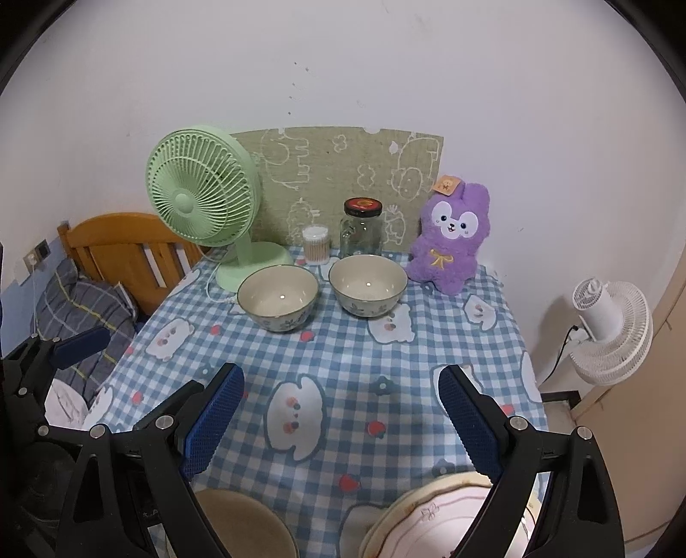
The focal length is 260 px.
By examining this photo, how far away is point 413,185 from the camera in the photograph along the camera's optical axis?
0.49m

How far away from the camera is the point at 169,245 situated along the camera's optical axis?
0.65 meters

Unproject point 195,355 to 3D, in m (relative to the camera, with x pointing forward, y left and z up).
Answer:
(0.377, 0.237, -0.098)

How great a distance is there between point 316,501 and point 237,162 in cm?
43.3

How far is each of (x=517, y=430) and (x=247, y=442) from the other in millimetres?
308

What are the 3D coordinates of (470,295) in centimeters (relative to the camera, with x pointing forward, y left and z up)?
(48.2, -25.8, -0.2)

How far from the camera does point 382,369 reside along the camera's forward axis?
14.39 inches

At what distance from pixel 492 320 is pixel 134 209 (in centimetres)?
97.4

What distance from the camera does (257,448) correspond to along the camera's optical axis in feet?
0.89

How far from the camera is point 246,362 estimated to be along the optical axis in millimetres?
373

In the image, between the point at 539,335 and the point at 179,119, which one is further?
the point at 539,335

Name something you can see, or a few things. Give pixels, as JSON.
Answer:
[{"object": "pink-rimmed plate", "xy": [429, 520]}, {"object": "white fan", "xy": [613, 331]}, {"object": "tan plate", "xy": [245, 526]}]

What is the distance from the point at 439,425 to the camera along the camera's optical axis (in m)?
0.29

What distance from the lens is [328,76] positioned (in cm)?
37.1

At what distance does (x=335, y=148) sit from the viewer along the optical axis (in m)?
0.47

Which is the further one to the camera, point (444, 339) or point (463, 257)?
point (463, 257)

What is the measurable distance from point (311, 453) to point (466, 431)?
0.25m

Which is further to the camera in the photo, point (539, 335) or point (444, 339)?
point (539, 335)
